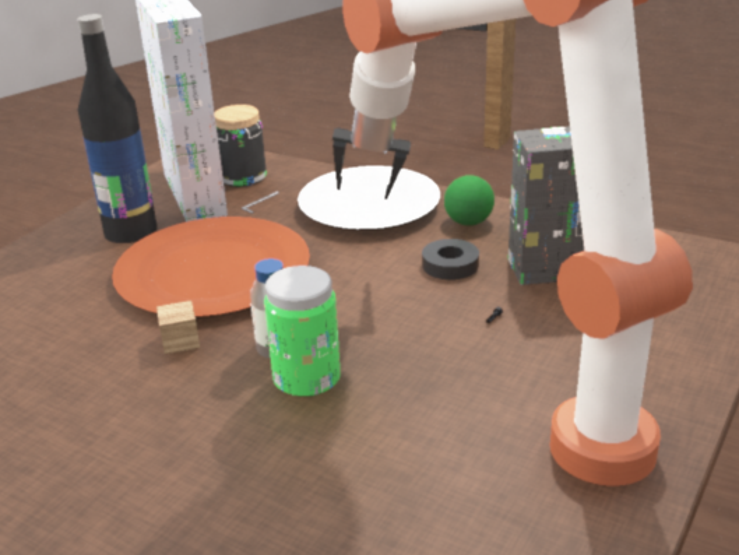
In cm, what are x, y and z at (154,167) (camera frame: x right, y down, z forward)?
(-35.1, -18.0, 144.3)

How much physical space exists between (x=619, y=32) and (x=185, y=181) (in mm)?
715

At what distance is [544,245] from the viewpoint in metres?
1.065

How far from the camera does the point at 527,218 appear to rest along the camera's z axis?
104.5 cm

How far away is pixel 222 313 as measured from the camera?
1.058 m

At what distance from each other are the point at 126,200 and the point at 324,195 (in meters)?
0.287

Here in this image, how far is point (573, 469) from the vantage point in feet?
2.641

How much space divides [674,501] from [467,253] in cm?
42.4

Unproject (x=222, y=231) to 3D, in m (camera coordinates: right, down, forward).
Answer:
(-0.201, -0.063, 1.218)

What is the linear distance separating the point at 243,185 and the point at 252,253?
21.6 centimetres

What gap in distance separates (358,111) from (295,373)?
0.951ft

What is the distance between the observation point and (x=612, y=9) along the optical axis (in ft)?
2.160

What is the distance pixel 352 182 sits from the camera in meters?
1.336

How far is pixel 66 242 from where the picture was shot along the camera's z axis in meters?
1.229

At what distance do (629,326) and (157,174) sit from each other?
90.6cm

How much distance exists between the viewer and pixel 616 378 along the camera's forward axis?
2.499ft

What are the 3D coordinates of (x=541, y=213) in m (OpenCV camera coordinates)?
(0.194, -0.073, 1.043)

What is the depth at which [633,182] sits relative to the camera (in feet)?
2.284
